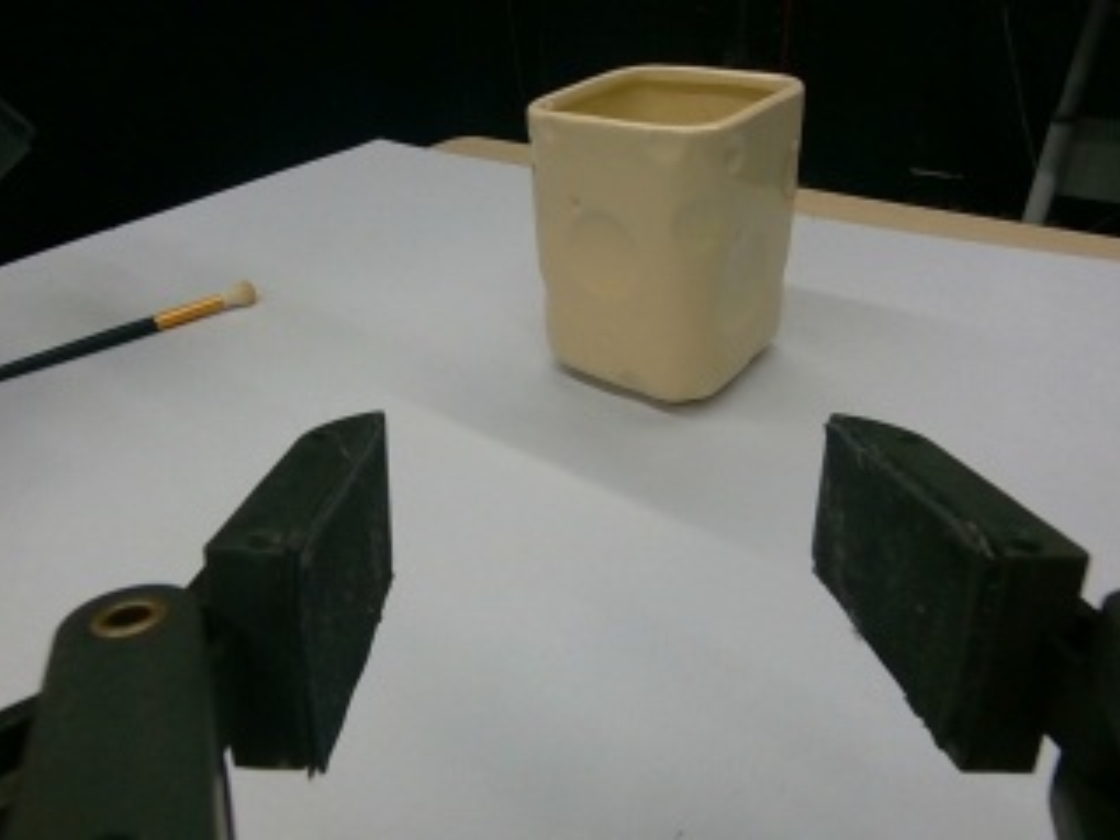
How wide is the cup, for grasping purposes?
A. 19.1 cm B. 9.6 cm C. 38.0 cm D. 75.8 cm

B

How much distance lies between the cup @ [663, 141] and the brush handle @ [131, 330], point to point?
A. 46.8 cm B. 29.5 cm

B

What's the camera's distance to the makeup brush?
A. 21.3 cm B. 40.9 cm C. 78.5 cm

B

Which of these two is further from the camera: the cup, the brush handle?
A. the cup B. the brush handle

B

